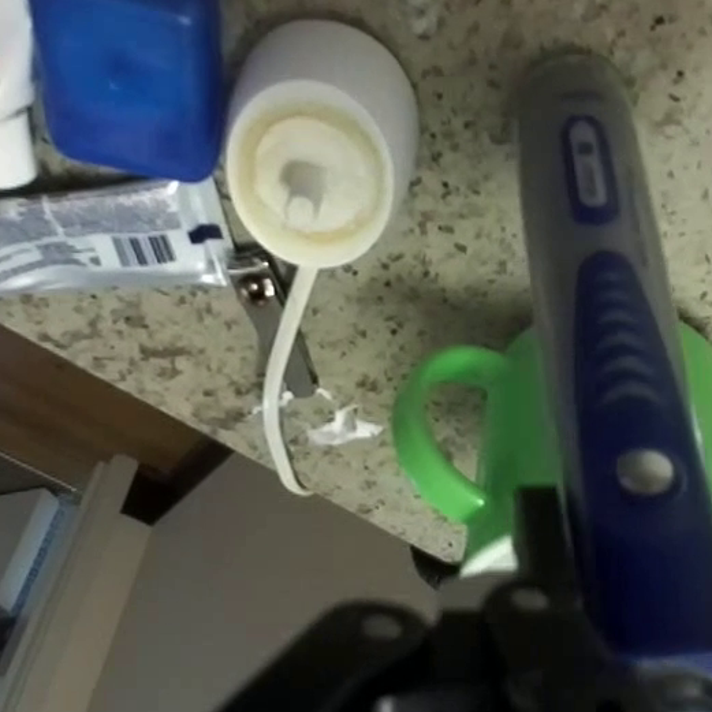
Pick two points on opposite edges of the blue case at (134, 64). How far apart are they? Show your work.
Real size ≈ 4.3 cm
Edges: (36, 64), (223, 64)
Size in pixels = 223 − 36 = 187 px
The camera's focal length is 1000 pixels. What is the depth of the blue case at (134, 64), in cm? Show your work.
Distance = focal length × real size ÷ size in pixels = 1000 × 4.3 ÷ 187 = 23.0 cm
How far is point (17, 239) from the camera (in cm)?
27.5
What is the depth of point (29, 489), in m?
2.01
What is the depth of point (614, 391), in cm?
16.9
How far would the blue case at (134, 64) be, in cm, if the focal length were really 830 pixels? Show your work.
Distance = focal length × real size ÷ size in pixels = 830 × 4.3 ÷ 187 = 19.1 cm
